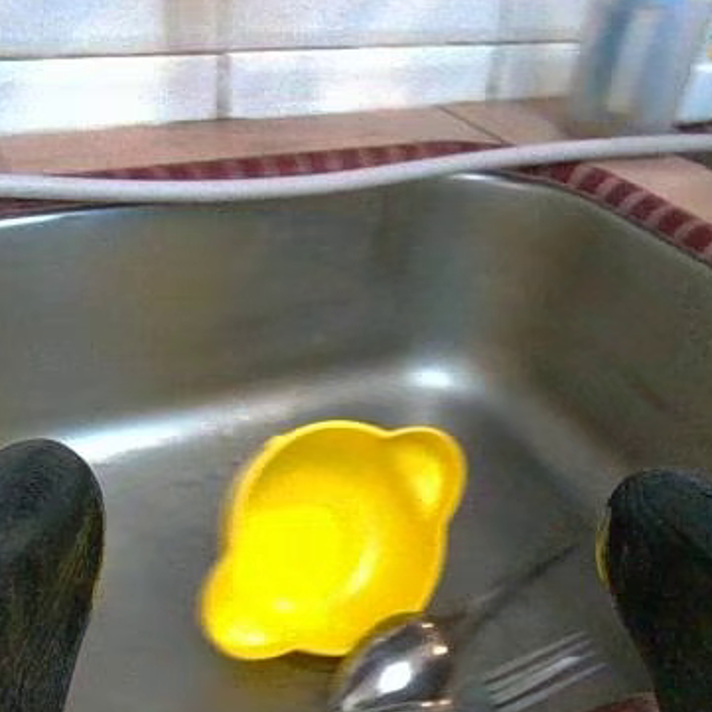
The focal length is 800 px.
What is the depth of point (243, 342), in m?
0.449
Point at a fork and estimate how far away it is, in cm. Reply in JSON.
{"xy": [531, 677], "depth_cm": 36.5}
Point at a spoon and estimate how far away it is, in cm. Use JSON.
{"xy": [383, 663], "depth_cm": 35.1}
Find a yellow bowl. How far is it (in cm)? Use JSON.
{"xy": [324, 537], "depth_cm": 38.7}
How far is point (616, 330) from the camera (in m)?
0.433
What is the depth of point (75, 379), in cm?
41.4
